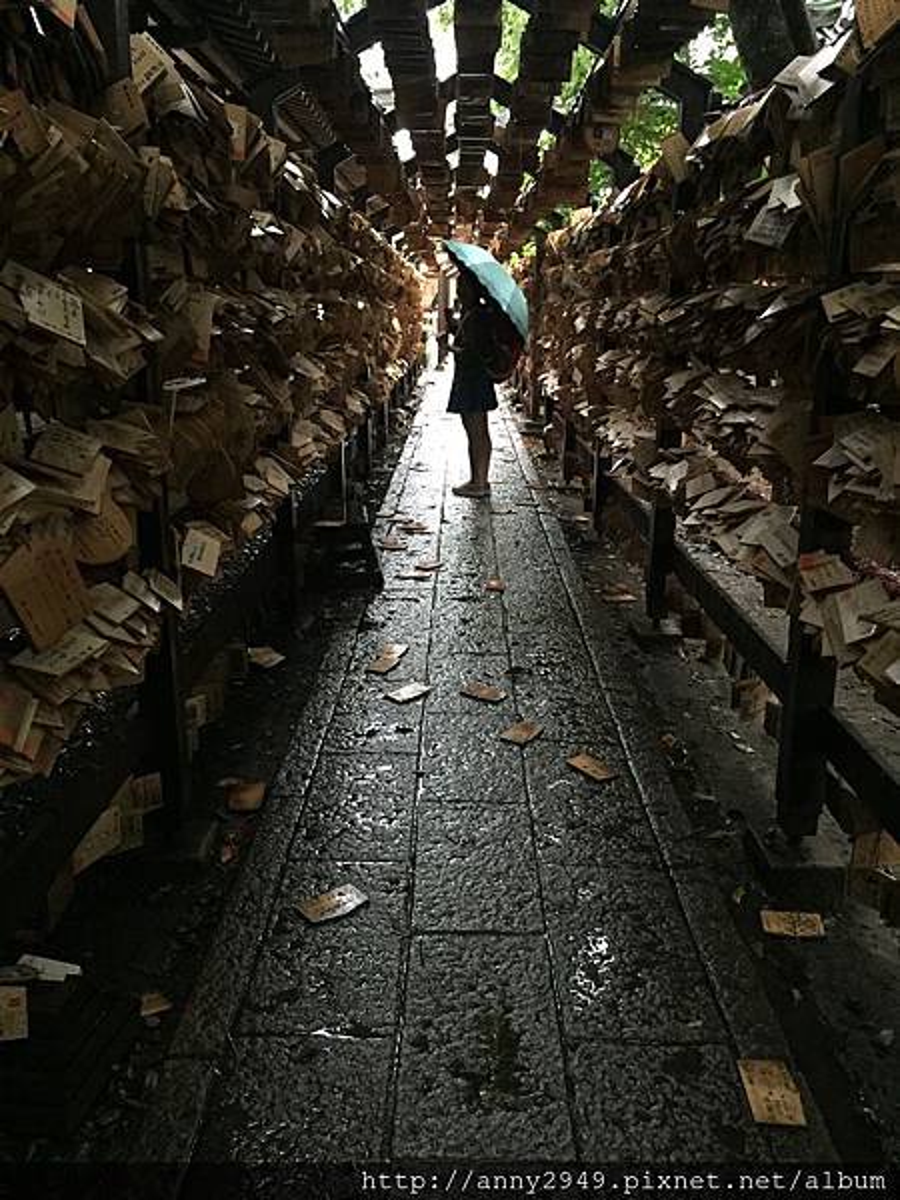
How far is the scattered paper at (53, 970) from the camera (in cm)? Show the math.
Opposite edges: (16, 963), (82, 974)
True size ≈ 14.8 cm
Size in the image = √((82 - 16)² + (974 - 963)²) = 67 px
Focal length ≈ 930 px
Distance = focal length · true size / size in the image = 930 · 14.8 / 67 = 205.4 cm
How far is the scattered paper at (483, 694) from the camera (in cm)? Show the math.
Opposite edges: (462, 687), (504, 699)
True size ≈ 20.6 cm
Size in the image = √((504 - 462)² + (699 - 687)²) = 44 px
Distance = focal length · true size / size in the image = 930 · 20.6 / 44 = 435.4 cm
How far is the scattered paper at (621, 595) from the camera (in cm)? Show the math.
Opposite edges: (601, 592), (636, 598)
True size ≈ 22.6 cm
Size in the image = √((636 - 601)² + (598 - 592)²) = 36 px
Distance = focal length · true size / size in the image = 930 · 22.6 / 36 = 583.8 cm
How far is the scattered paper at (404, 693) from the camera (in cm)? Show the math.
Opposite edges: (388, 700), (428, 685)
True size ≈ 20.1 cm
Size in the image = √((428 - 388)² + (700 - 685)²) = 43 px
Distance = focal length · true size / size in the image = 930 · 20.1 / 43 = 434.7 cm
